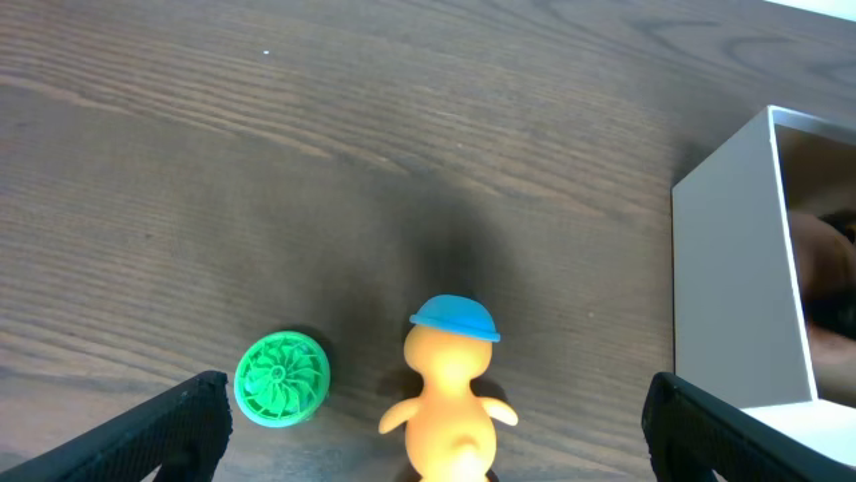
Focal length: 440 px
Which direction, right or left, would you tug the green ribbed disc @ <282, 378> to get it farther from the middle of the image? left
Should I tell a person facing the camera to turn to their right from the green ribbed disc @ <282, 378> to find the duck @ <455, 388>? no
